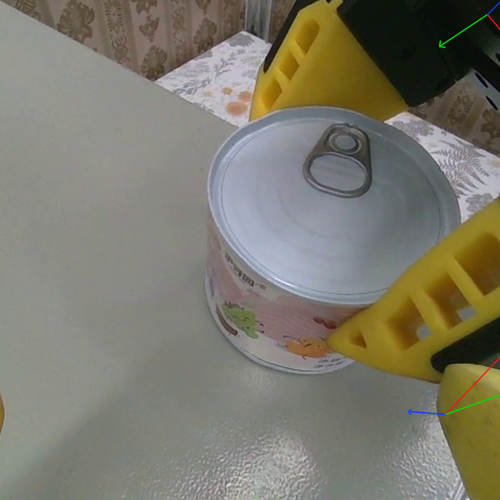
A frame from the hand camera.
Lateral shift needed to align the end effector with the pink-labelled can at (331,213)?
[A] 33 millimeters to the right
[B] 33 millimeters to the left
[A]
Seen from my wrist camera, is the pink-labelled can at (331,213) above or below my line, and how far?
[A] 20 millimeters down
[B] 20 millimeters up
[B]
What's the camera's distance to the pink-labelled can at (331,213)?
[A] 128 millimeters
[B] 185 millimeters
[A]
